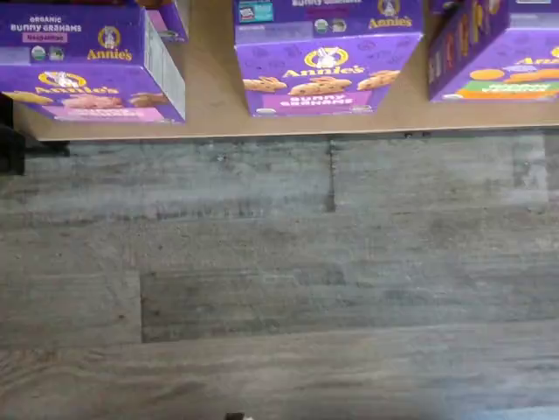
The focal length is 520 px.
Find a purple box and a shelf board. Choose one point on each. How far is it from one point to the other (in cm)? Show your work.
Purple box: at (315, 57), depth ≈ 41.2 cm
Shelf board: at (216, 107), depth ≈ 58.3 cm
Difference across the image ≈ 10.1 cm
Depth difference = 58.3 − 41.2 = 17.1 cm
Straight-line distance = √(difference across the image² + depth difference²) = √(10.1² + 17.1²) = 19.9 cm
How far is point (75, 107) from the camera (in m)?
0.491
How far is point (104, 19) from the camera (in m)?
0.380
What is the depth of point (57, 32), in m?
0.377
